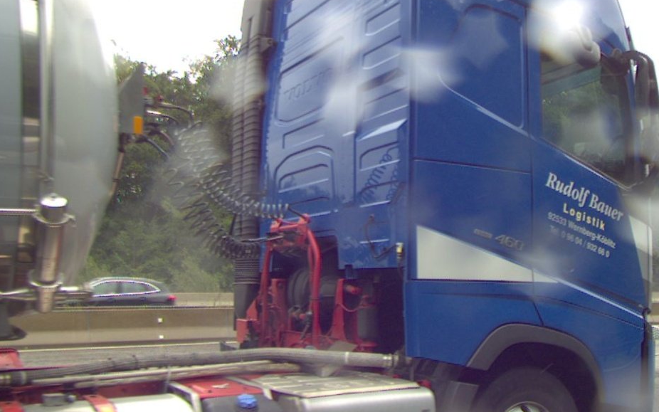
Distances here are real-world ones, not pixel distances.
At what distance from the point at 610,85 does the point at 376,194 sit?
1.83 metres

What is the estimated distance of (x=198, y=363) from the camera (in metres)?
3.63

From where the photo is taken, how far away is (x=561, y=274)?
4.12 metres

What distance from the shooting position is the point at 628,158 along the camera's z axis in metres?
4.34

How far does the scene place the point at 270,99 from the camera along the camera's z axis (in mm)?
4552

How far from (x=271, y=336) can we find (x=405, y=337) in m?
0.93

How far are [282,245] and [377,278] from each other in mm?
911

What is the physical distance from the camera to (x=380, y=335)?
343 centimetres

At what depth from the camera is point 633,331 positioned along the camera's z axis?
442cm

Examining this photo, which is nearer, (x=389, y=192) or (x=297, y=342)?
(x=389, y=192)

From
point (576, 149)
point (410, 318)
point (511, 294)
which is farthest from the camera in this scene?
point (576, 149)

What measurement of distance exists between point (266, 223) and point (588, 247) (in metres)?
1.98

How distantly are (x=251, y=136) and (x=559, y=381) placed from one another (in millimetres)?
2495

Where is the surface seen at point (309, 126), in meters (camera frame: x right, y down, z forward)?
(-0.11, -0.42, 3.98)

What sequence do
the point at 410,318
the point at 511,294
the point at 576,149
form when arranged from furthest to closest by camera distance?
the point at 576,149, the point at 511,294, the point at 410,318

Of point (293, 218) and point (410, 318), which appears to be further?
point (293, 218)

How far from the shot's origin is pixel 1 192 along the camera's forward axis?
2.95 m

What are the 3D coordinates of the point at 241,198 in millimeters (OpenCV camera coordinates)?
(-595, -44, 4801)

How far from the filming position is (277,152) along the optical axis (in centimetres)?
453

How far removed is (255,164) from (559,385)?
2.34 metres

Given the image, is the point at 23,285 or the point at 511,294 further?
the point at 511,294

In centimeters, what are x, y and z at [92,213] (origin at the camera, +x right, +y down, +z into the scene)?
(-126, 4, 375)

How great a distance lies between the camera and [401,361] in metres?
3.57
